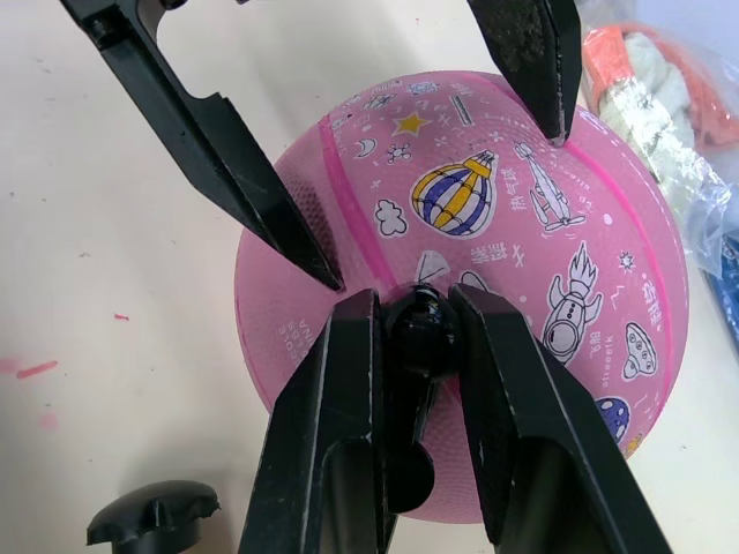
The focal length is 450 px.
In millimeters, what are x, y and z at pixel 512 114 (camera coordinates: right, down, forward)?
(41, -46, 128)

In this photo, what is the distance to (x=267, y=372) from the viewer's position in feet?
0.423

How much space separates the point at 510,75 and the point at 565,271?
0.205 feet

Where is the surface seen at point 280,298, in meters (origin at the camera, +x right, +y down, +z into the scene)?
(-0.024, 0.007, 0.124)

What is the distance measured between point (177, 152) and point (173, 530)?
0.438 feet

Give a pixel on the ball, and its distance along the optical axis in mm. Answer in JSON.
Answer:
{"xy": [508, 266], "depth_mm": 105}

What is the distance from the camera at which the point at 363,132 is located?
125mm

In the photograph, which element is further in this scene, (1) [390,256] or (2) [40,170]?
(2) [40,170]

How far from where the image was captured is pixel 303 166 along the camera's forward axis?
0.128 metres

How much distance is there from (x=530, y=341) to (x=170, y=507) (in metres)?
0.151

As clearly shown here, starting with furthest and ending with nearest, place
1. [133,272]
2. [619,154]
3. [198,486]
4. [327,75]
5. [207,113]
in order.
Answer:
[327,75] → [133,272] → [198,486] → [619,154] → [207,113]

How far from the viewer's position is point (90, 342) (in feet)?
0.680

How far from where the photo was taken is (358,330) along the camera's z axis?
77 mm

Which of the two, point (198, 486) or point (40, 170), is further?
point (40, 170)

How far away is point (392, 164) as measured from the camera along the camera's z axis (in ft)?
0.383

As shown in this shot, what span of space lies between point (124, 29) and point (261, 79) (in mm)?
229

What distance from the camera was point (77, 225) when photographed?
0.733 feet

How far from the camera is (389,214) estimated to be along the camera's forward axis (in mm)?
111
